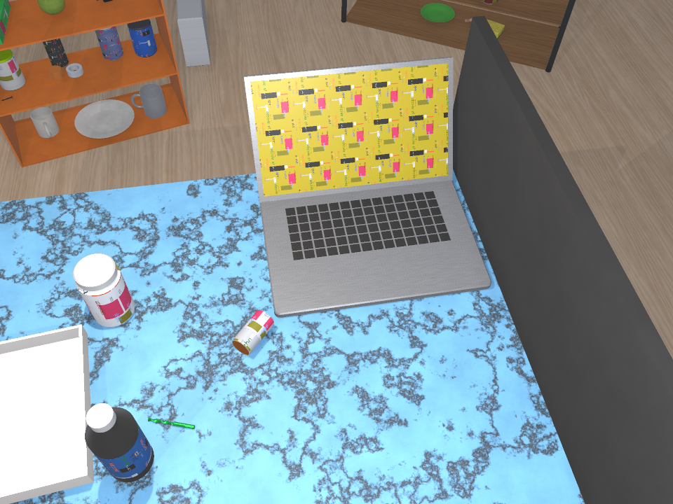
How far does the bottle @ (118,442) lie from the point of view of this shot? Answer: Approx. 730 mm.
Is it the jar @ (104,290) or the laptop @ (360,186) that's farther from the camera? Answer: The laptop.
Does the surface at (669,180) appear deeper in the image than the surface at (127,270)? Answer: Yes.
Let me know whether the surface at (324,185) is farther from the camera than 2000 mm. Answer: No.
